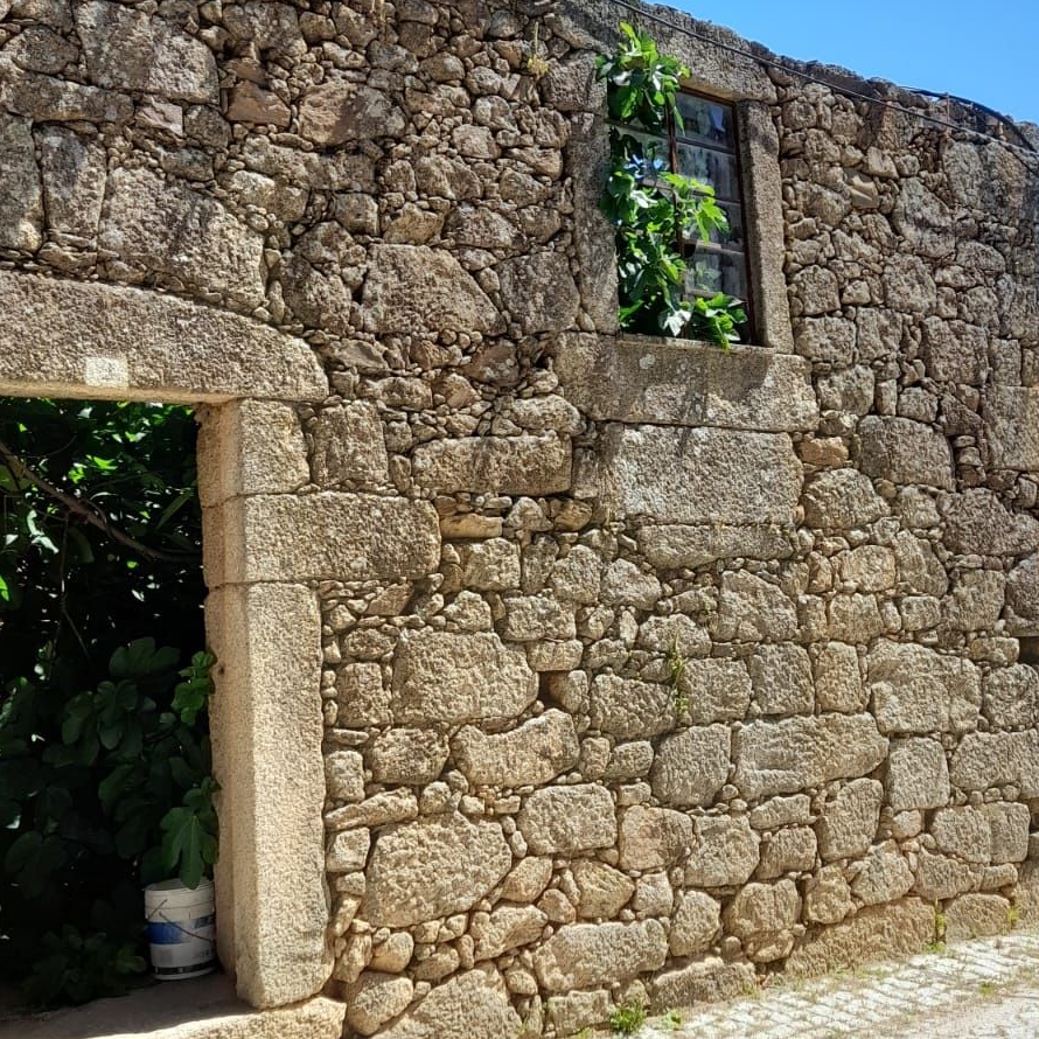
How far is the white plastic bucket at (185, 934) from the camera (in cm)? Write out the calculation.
Edge pixels: (177, 880), (177, 978)
Actual span ≈ 32.0 cm
Span in pixels = 978 − 880 = 98 px
Focal length ≈ 1370 px
Distance from the camera = focal length × actual span ÷ span in pixels = 1370 × 32.0 ÷ 98 = 447.3 cm
